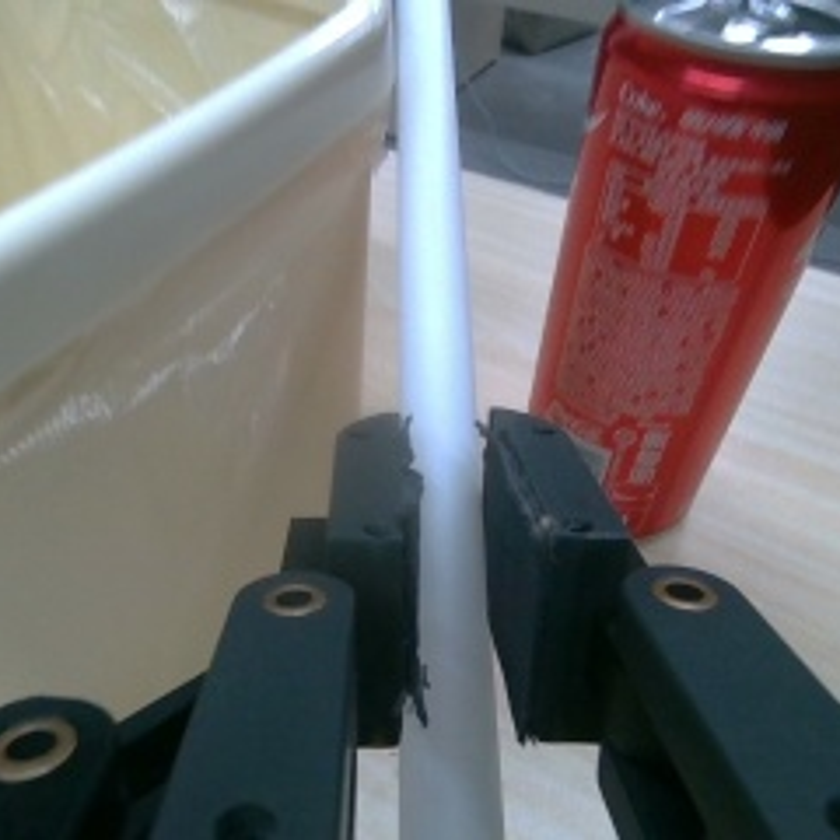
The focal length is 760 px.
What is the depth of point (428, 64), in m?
0.160
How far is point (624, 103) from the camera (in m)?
0.151
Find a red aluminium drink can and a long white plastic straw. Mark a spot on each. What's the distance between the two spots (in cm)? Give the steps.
Red aluminium drink can: pixel (743, 85), depth ≈ 13.6 cm
Long white plastic straw: pixel (449, 754), depth ≈ 7.8 cm
Difference across the image ≈ 11.1 cm
Depth difference = 13.6 - 7.8 = 5.8 cm
Total distance = √(difference across the image² + depth difference²) = √(11.1² + 5.8²) = 12.5 cm
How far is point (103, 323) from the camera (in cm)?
10.7
